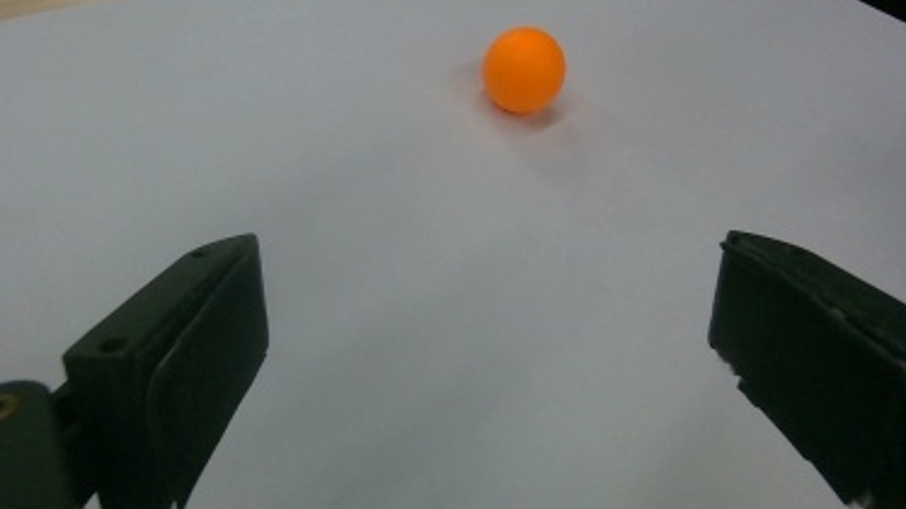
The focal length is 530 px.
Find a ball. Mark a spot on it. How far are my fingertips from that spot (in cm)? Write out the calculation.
Where the fingertips would meet: pixel (481, 260), depth ≈ 11.4 cm
Ball: pixel (522, 71), depth ≈ 24.0 cm
Forward = object depth - fingertip depth = 24.0 - 11.4 = 12.6 cm
Right of the fingertips ≈ 2.9 cm
Down from the fingertips ≈ -7.8 cm
Distance = √(forward² + right² + down²) = √(12.6² + 2.9² + (-7.8)²) = 15.1 cm
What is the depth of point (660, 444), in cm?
17.0
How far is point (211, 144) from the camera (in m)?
0.226
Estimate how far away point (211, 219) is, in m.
0.202
